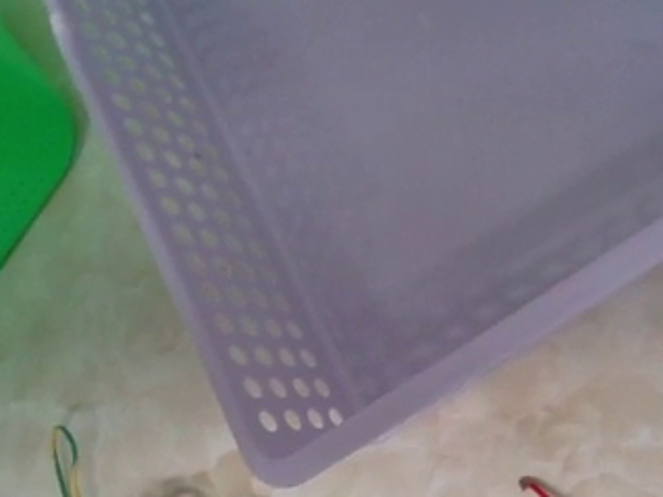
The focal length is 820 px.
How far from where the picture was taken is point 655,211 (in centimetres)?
31.1

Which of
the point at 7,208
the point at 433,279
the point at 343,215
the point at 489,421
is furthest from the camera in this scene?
the point at 7,208

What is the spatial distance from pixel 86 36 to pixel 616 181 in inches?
9.56

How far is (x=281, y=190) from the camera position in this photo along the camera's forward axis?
16.03 inches

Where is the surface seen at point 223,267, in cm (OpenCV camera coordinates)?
(-4.5, 0.8, 35.3)

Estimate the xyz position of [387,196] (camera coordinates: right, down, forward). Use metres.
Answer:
(0.026, -0.023, 0.376)

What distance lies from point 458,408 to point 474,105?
133mm

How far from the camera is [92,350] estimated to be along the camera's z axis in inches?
18.02

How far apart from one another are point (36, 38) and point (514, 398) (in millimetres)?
370

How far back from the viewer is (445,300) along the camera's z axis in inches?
13.82

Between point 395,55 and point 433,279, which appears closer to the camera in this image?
point 433,279

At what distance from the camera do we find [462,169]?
0.36 m

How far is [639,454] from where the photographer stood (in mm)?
299

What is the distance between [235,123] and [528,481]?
0.23 m

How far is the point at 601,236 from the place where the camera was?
1.050ft

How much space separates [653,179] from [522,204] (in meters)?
0.05

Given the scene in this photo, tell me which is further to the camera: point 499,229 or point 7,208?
point 7,208

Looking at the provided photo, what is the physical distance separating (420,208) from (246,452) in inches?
5.34

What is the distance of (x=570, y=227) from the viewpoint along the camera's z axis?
328 millimetres

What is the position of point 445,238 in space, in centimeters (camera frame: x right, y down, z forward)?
(5.0, -0.4, 35.7)

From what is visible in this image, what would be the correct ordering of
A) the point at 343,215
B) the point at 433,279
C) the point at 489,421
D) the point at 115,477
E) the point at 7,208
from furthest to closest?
the point at 7,208, the point at 115,477, the point at 343,215, the point at 433,279, the point at 489,421

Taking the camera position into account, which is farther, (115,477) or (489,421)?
(115,477)

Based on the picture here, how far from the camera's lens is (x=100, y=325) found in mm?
457
